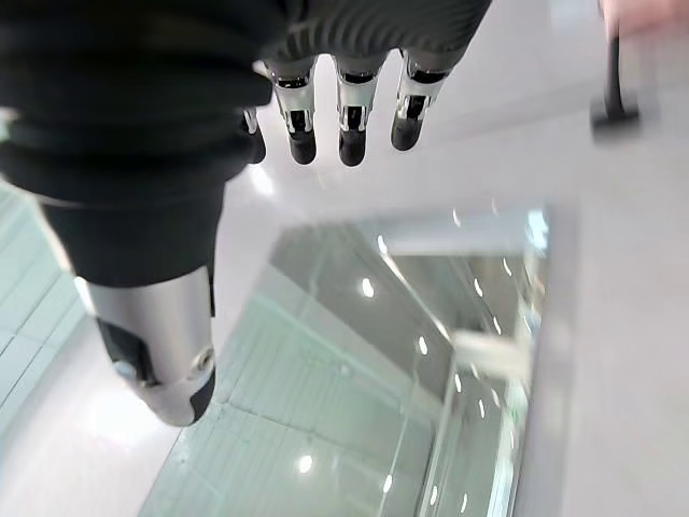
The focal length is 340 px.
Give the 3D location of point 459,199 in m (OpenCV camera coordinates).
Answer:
(0.331, -0.191, 0.860)

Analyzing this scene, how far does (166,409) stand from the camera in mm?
74

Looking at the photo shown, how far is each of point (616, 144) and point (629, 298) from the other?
36.6cm

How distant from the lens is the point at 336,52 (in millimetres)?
75

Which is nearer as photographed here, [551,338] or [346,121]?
[346,121]

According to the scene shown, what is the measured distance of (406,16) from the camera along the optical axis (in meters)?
0.073

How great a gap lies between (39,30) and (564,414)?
1.908 feet

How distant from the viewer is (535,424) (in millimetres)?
465

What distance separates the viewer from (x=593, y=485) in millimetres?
391

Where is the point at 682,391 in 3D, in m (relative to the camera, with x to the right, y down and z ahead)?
(0.421, 0.138, 0.399)

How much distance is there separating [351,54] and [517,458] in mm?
535

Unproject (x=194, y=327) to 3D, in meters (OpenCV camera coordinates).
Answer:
(-0.026, 0.010, 0.065)

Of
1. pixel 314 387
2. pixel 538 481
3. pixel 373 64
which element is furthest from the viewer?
pixel 314 387

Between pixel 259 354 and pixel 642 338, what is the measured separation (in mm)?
789

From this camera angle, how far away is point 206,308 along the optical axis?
6.8 cm

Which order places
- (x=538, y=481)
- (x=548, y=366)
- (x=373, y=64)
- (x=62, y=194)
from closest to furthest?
(x=62, y=194), (x=373, y=64), (x=538, y=481), (x=548, y=366)

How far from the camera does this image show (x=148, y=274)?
5.6 cm

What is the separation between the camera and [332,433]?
0.730m

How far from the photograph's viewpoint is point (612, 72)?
0.731 meters

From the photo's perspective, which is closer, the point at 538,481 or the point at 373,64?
the point at 373,64

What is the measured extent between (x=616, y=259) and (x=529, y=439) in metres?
0.326

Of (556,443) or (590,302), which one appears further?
(590,302)

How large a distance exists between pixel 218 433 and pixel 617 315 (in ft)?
2.828
